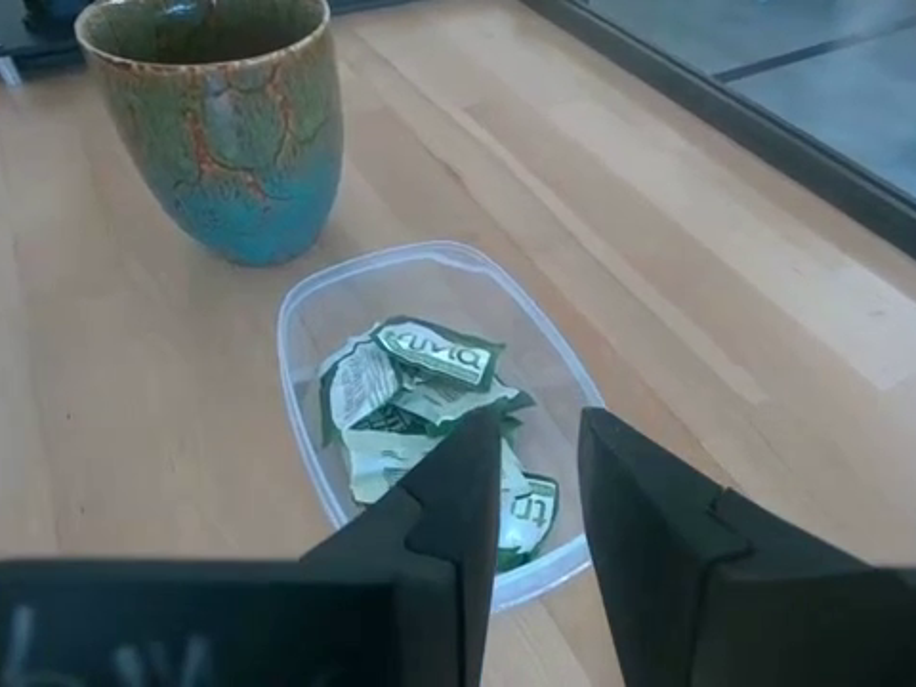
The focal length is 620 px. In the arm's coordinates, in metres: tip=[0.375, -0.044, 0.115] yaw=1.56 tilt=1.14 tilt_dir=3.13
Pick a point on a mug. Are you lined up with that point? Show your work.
Mug: at (214, 115)
Spot straight below the gripper: (513, 672)
Gap right in the picture ≈ -0.114 m
Gap up in the picture ≈ 0.164 m
Picture right, in the arm's axes = (cos(yaw), sin(yaw)) = (cos(1.56), sin(1.56)) = (0.011, 1.000)
Picture up, in the arm's axes = (-sin(yaw), cos(yaw)) = (-1.000, 0.011)
Move = gap right × picture right + gap up × picture up = -0.114 × (0.011, 1.000) + 0.164 × (-1.000, 0.011) = (-0.165, -0.112) m
Goal = tip + move = (0.375, -0.044) + (-0.165, -0.112) = (0.210, -0.156) m
Length of the move = √((-0.165)² + (-0.112)²) = 0.199 m
Lined up (within 0.02 m)? 0.199 ≥ 0.02, so no
